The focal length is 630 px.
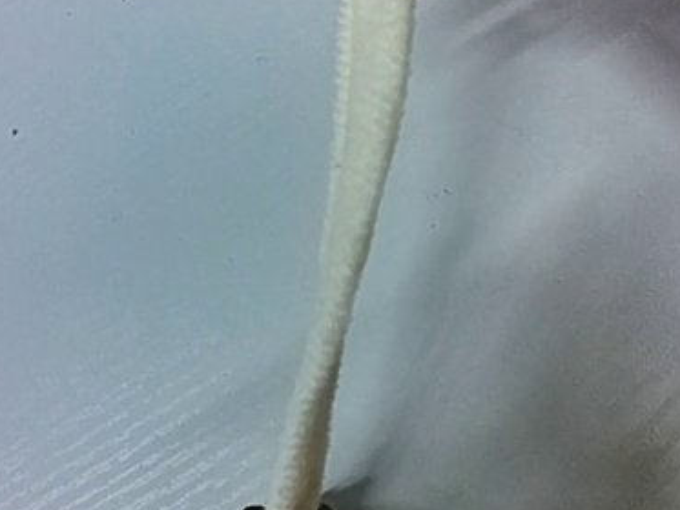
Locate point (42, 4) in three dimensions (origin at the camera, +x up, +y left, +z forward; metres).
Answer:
(0.080, 0.095, 0.173)

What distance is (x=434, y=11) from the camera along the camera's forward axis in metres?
0.146

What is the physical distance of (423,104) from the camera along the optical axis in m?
0.134

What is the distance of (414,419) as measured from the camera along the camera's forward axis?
0.348ft

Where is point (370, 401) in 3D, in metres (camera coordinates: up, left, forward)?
(-0.026, -0.006, 0.108)

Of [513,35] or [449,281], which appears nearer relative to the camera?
[449,281]

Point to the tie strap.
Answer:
(356, 230)

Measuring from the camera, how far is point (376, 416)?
10.7 cm

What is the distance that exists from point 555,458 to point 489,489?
0.012 metres

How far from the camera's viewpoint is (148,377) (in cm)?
11.6

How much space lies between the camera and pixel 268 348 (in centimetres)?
11.5

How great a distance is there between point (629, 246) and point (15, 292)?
13.1 centimetres

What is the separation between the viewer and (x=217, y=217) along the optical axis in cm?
12.9

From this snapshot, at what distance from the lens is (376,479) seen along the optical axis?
0.103 meters

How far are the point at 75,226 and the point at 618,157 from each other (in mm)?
120

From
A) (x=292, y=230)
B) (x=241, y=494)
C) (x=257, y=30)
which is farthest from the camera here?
(x=257, y=30)

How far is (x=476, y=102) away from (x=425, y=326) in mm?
52

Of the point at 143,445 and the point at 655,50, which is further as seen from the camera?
the point at 655,50
